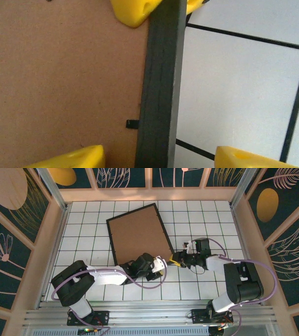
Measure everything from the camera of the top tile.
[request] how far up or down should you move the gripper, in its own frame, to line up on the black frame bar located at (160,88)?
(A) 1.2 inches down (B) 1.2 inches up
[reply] B
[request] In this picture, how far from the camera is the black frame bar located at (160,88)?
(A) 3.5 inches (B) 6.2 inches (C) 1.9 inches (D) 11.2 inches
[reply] A
